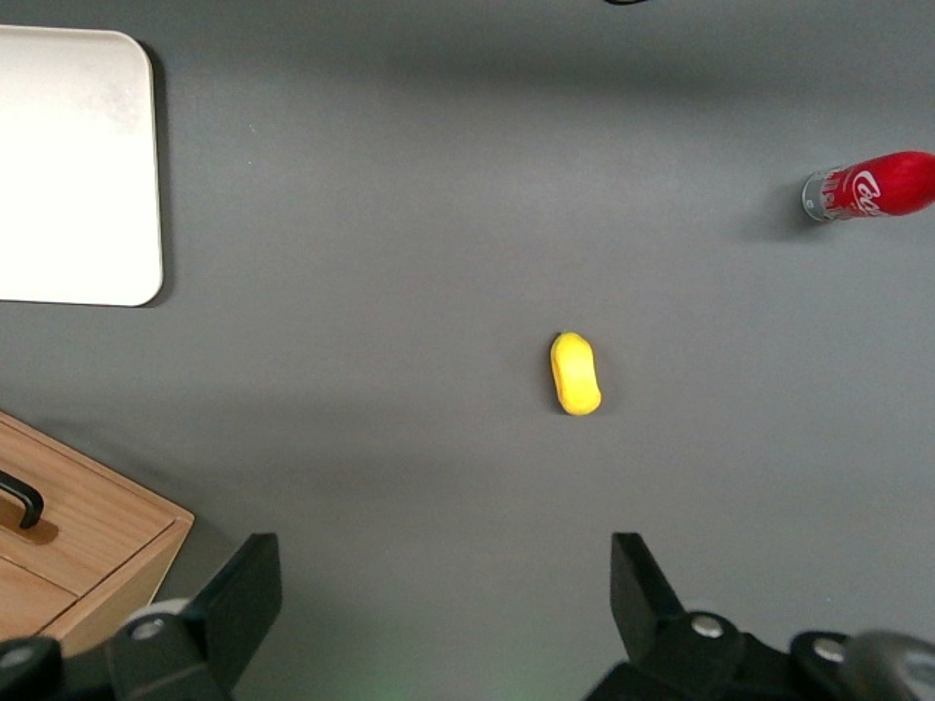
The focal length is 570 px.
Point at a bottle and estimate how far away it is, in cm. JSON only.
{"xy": [872, 187], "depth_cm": 46.8}
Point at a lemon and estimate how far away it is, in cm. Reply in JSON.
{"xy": [576, 373], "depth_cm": 55.1}
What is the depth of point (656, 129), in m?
0.56
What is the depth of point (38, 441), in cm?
60.5
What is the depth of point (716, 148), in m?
0.56
